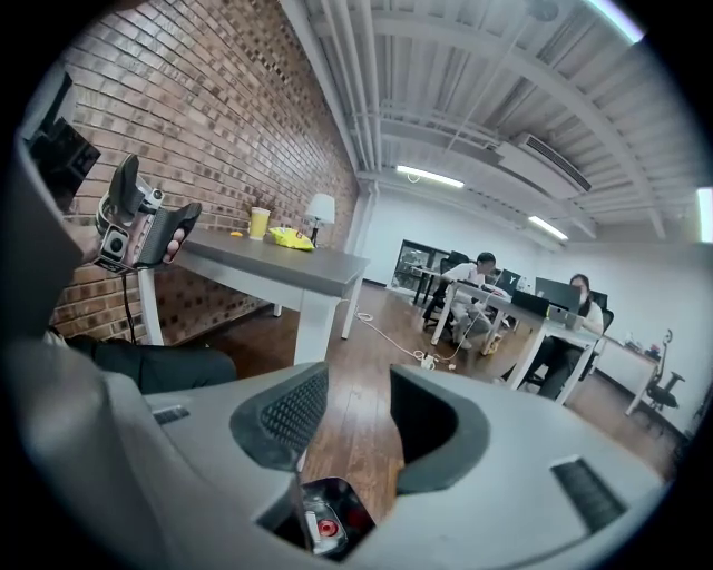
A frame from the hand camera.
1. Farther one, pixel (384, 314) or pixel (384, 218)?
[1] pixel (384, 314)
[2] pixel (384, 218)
[2]
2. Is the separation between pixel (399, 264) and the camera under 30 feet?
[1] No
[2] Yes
[2]
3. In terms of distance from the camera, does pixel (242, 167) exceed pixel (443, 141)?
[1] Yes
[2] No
[2]
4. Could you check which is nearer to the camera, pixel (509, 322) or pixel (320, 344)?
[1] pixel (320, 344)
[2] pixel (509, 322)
[1]
